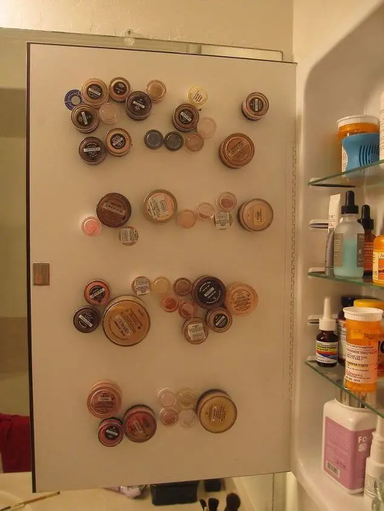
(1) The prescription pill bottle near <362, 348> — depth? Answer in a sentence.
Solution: Relative to the camera, the prescription pill bottle near <362, 348> sits at a depth of 0.697 m.
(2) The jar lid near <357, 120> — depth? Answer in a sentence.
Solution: Relative to the camera, the jar lid near <357, 120> sits at a depth of 0.746 m.
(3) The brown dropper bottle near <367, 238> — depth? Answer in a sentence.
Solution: Relative to the camera, the brown dropper bottle near <367, 238> sits at a depth of 0.747 m.
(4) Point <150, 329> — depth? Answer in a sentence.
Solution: Relative to the camera, point <150, 329> sits at a depth of 0.811 m.
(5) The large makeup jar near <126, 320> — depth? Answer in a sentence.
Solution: Relative to the camera, the large makeup jar near <126, 320> sits at a depth of 0.785 m.
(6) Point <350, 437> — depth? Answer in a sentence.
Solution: Relative to the camera, point <350, 437> sits at a depth of 0.735 m.
